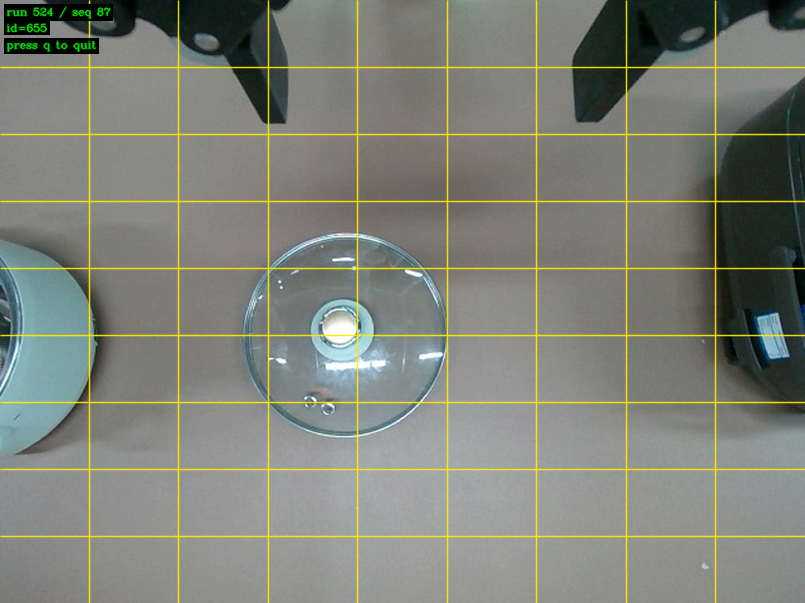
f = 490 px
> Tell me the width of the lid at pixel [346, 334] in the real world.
Approx. 23.7 cm
